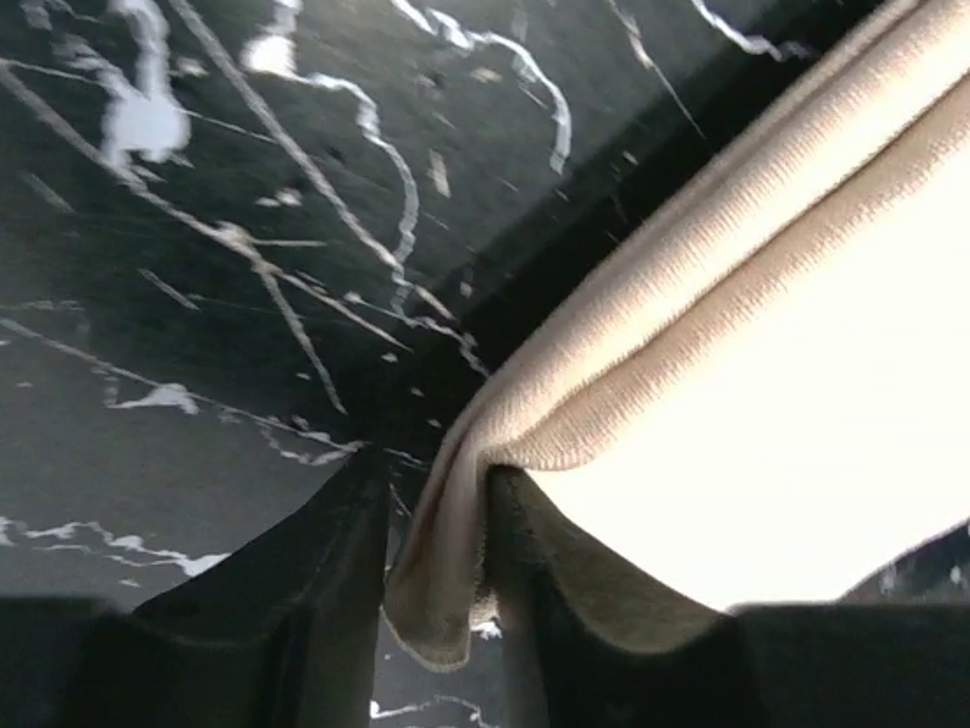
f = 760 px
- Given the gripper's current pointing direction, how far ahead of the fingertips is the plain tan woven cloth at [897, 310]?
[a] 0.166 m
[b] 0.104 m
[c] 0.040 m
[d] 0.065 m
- [c]
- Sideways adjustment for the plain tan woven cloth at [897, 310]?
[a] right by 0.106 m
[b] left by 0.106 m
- [a]
